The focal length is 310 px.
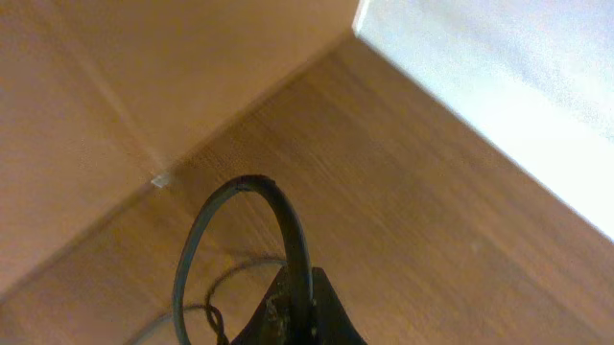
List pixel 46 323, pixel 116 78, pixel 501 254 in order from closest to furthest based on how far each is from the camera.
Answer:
pixel 116 78 → pixel 46 323 → pixel 501 254

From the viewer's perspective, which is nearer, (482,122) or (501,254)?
(501,254)

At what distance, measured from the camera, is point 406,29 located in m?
0.490

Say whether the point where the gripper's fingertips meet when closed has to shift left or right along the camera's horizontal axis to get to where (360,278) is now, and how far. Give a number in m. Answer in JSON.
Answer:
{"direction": "right", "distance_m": 0.069}

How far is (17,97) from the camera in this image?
21.1cm

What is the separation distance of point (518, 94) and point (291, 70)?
0.335 meters

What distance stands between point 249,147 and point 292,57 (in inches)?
6.27

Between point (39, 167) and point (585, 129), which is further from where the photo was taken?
point (585, 129)

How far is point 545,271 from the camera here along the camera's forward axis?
44.3 cm

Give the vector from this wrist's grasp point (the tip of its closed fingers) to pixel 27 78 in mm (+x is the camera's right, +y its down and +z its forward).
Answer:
(-188, -98, 112)

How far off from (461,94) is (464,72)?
4.1 centimetres

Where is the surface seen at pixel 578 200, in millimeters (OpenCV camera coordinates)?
(428, 43, 486)

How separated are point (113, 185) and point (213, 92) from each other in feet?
0.527

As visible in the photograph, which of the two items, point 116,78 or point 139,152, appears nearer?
point 116,78

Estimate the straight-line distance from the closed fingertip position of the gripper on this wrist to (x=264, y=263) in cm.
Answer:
31.1

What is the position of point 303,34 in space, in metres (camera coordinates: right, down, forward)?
(-0.006, -0.209, 0.465)

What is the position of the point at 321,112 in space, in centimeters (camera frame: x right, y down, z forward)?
(2.2, -9.4, 48.2)

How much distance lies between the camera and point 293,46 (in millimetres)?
463

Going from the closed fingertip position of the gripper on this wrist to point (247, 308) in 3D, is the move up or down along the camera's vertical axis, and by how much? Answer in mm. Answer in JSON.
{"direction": "down", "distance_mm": 127}

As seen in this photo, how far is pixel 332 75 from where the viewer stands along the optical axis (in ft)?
1.675

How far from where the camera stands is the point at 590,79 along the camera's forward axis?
0.370 m

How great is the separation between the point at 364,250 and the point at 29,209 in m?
0.365

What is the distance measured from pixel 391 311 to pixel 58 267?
40.3 centimetres

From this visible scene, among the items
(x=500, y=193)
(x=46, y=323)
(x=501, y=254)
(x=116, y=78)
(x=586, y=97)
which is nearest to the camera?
(x=116, y=78)

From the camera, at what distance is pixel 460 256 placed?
43.2 centimetres

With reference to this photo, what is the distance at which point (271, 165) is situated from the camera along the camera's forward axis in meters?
0.439

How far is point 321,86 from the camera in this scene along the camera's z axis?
1.635 ft
